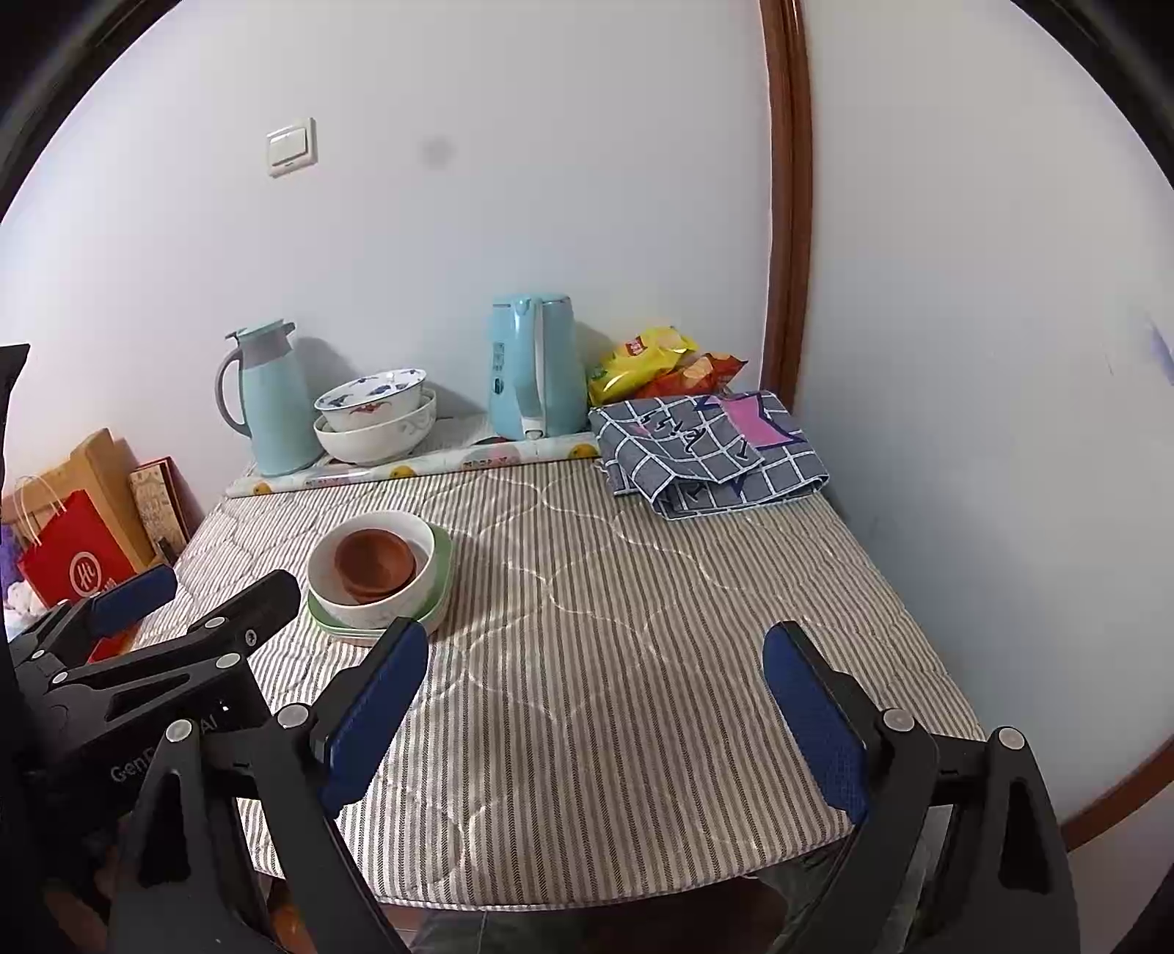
Operator: Measure the width of the light blue kettle seen at (536, 369) from the image. Give it in cm. A rough figure will do.
Robot: 13
Operator: Which is at less depth: the brown bowl seen at (373, 561) or the white bowl seen at (376, 614)?
Robot: white bowl
Operator: camera to the light blue kettle seen at (536, 369) distance pls
Give it in cm. A rough figure will do.
Robot: 53
Operator: Guess how far the green dish seen at (434, 610) is from the lens. Give it in cm. A rough figure will do.
Robot: 36
